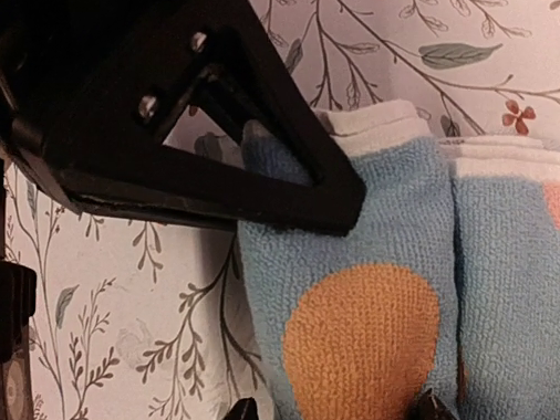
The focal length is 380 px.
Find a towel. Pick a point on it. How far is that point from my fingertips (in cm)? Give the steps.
Where the fingertips would meet: at (336, 414), depth ≈ 9.3 cm
Towel: at (355, 312), depth ≈ 9.3 cm
Forward = object depth − fingertip depth = 9.3 − 9.3 = 0.0 cm
Right of the fingertips ≈ 0.5 cm
Down from the fingertips ≈ -2.9 cm
Straight-line distance = √(forward² + right² + down²) = √(0.0² + 0.5² + (-2.9)²) = 2.9 cm
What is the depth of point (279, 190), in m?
0.09
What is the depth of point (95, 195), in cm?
7.3
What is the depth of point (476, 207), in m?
0.10
